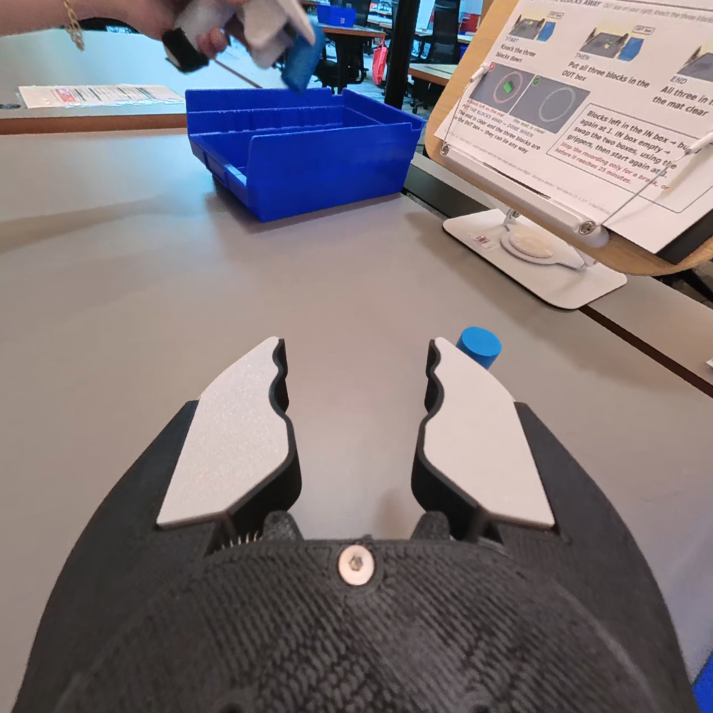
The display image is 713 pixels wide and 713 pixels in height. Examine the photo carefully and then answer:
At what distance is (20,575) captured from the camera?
6.11 inches

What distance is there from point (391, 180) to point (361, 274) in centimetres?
23.9

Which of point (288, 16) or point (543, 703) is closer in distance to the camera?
point (543, 703)

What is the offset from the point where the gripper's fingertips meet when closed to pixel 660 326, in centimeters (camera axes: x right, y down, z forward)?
(35.8, -2.7, 20.8)

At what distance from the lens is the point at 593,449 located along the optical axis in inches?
9.36

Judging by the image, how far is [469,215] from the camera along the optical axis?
483 mm

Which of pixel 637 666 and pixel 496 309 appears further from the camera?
pixel 496 309

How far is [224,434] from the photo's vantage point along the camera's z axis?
0.079 m

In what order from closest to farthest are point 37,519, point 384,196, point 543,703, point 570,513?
point 543,703 < point 570,513 < point 37,519 < point 384,196

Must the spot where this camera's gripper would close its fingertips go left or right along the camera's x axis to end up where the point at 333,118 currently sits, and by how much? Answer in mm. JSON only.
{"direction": "left", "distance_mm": 44}

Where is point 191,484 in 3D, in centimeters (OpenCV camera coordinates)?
(-3.7, 2.9, 6.7)

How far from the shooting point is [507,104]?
32.1 cm

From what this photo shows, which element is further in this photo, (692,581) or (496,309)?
(496,309)

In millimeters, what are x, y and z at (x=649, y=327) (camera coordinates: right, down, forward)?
(342, -34, 349)

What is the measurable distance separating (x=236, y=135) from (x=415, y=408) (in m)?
0.514

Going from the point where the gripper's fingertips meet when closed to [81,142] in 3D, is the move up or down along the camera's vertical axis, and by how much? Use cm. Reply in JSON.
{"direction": "up", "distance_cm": 36.4}

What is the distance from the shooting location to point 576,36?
0.278 meters

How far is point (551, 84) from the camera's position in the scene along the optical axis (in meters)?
0.292

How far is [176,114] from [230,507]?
826 millimetres

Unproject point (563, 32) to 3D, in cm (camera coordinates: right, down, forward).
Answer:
(19.8, -31.0, 28.6)

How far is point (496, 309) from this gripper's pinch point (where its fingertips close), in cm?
25.6

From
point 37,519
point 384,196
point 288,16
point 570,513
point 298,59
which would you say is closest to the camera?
point 570,513

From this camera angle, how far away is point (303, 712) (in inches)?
1.44

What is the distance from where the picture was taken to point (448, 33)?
3.367 metres

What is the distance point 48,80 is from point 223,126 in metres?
0.582

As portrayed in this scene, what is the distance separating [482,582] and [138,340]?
0.303 meters

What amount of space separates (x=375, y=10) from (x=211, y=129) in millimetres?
6714
